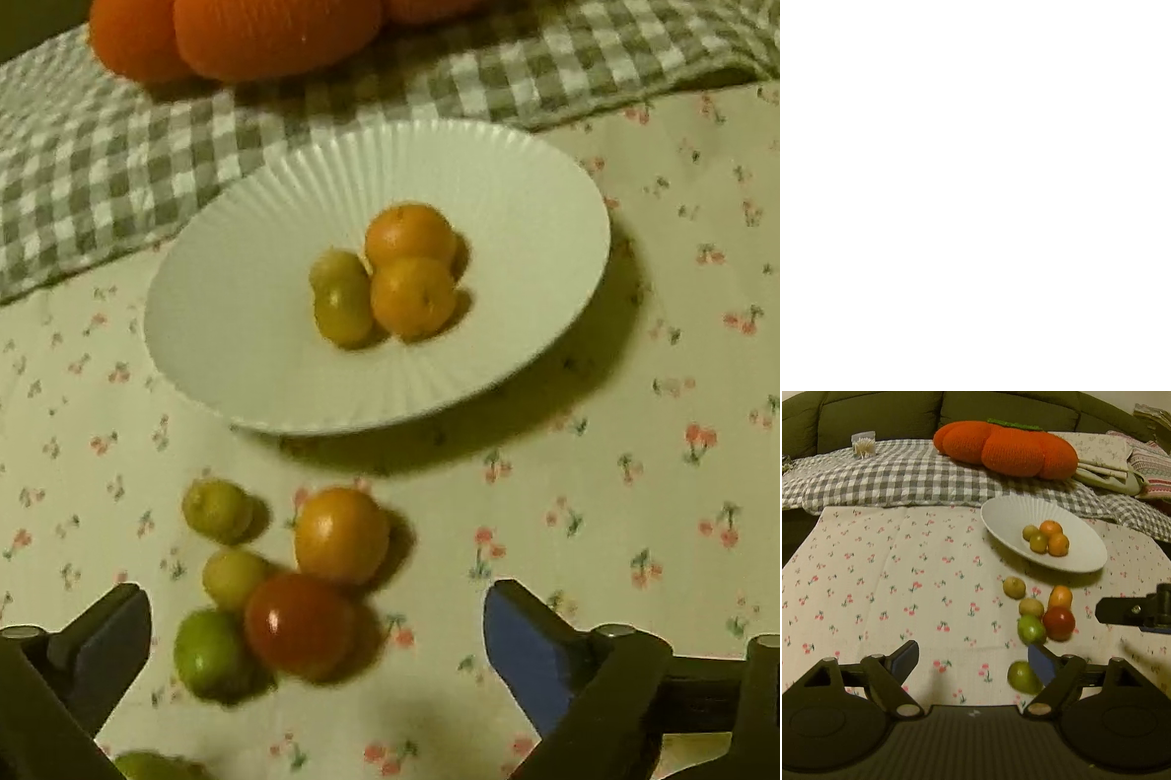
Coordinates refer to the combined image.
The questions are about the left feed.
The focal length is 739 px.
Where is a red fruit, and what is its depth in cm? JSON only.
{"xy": [301, 627], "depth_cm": 21.8}
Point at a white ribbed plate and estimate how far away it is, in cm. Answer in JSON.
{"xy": [239, 329], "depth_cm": 33.0}
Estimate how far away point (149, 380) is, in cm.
36.5
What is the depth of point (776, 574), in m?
0.193
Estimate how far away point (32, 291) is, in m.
0.475
